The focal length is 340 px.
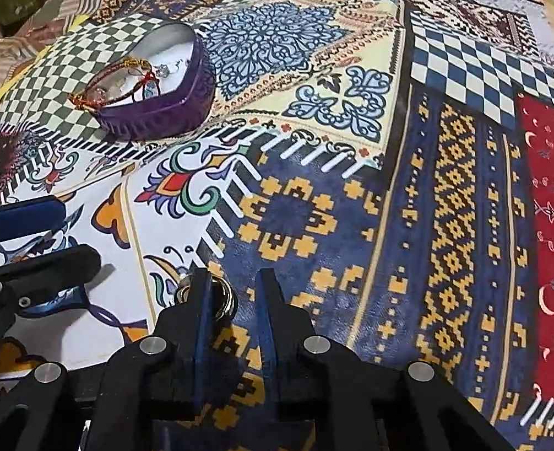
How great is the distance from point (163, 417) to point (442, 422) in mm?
62

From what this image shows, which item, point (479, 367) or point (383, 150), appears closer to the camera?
point (479, 367)

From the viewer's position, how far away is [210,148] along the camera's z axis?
6.42 inches

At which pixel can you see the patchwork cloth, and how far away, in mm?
[430,162], 165 mm

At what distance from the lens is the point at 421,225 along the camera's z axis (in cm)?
14.1

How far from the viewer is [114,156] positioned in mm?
219

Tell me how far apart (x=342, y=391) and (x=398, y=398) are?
1.6cm

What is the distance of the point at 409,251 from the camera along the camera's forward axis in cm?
13.2

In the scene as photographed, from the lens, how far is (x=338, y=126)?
6.47 inches

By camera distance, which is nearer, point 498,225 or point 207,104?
point 498,225

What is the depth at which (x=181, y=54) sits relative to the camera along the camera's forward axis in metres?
0.224

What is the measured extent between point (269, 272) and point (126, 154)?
0.156 m

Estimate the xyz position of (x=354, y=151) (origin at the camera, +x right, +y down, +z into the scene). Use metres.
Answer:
(0.038, -0.035, 0.159)

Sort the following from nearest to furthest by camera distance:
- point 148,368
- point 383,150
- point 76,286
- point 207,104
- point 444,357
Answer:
point 148,368 < point 444,357 < point 76,286 < point 383,150 < point 207,104

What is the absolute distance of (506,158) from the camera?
0.167 m

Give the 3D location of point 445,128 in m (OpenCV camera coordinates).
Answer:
(0.100, -0.053, 0.175)

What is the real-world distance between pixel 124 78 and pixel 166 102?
75mm

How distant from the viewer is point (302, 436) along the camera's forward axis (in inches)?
3.68

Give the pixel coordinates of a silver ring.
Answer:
[222,301]
